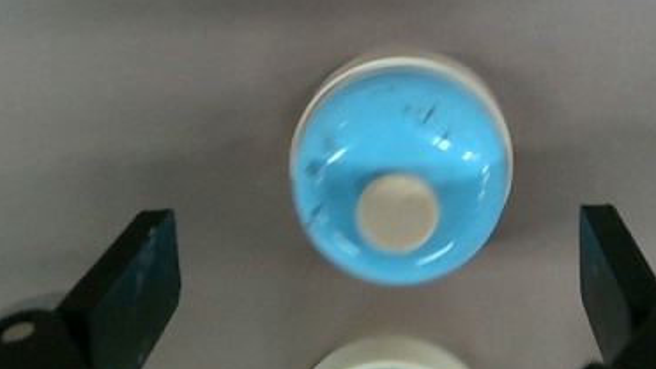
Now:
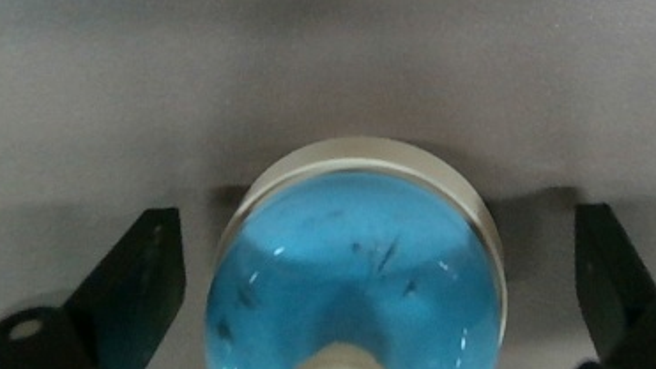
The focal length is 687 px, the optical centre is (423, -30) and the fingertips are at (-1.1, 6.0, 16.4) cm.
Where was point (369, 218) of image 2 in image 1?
[414, 93]
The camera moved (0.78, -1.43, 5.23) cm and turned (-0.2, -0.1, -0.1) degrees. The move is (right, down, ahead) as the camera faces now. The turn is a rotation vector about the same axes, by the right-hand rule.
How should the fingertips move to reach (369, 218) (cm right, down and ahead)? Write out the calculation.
Match in image 1: (414, 93)
Lens distortion: small
With the camera's turn undone = (414, 93) rotated by (0.2, 0.1, 0.1) degrees = (415, 91)
Shift in y = 91 - 218 = -127 px
Pixels from centre = 91 - (-30) = 121 px
Depth = (focal length * move down - pixels from centre * move ahead) / shift = (687 * (-1.43) - 121 * 5.23) / (-127) = (-982.41 - 632.83) / (-127) = -1615.24 / (-127) = 12.7 cm
Right of the camera = (x - centre x) * depth / focal length = (369 - 423) * 12.7 / 687 = -1.0 cm
Down from the camera = (y - centre y) * depth / focal length = (218 - (-30)) * 12.7 / 687 = 4.6 cm
From the fingertips = (right, down, depth) - fingertips = (-1.0, 4.6, 12.7) - (-1.1, 6.0, 16.4) = (0.1, -1.4, -3.7) cm
Between the fingers? maybe
